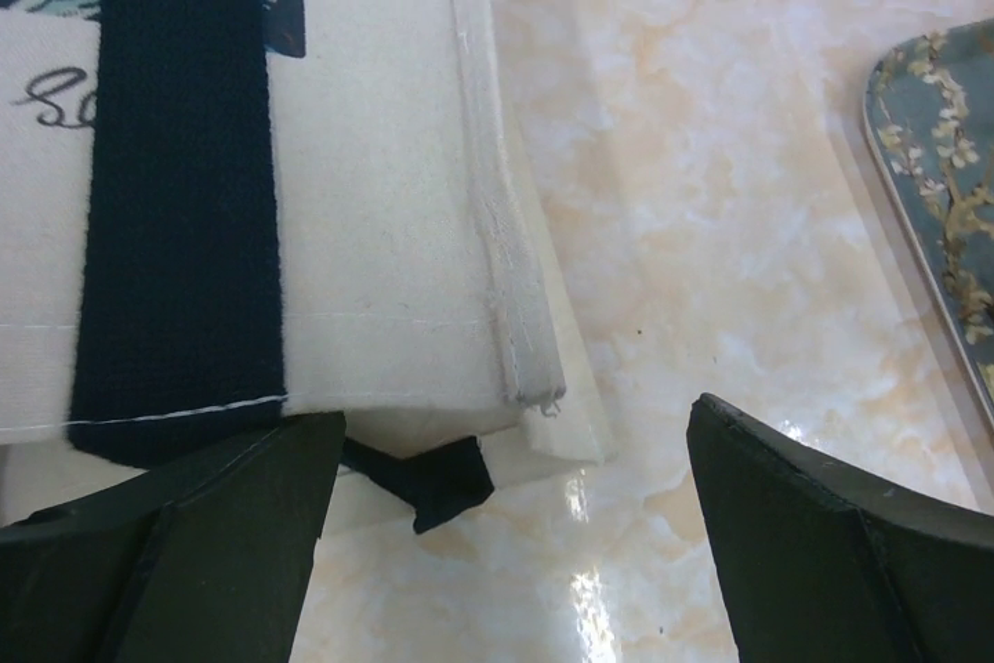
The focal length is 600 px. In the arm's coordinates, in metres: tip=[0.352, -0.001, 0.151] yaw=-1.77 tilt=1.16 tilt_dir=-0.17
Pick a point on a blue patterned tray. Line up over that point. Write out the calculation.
Blue patterned tray: at (976, 89)
Spot straight below the gripper: (509, 408)
Offset right in the image ~ 0.239 m
Offset up in the image ~ 0.188 m
Image right, in the arm's axes = (cos(yaw), sin(yaw)) = (cos(-1.77), sin(-1.77)) = (-0.198, -0.980)
Image up, in the arm's axes = (-sin(yaw), cos(yaw)) = (0.980, -0.198)
Move = offset right * image right + offset up * image up = 0.239 * (-0.198, -0.980) + 0.188 * (0.980, -0.198) = (0.137, -0.271) m
Goal = tip + move = (0.352, -0.001) + (0.137, -0.271) = (0.489, -0.272) m
Distance to move = sqrt(0.137**2 + (-0.271)**2) = 0.304 m
Lined up to begin with (within 0.02 m)? 0.304 >= 0.02, so no
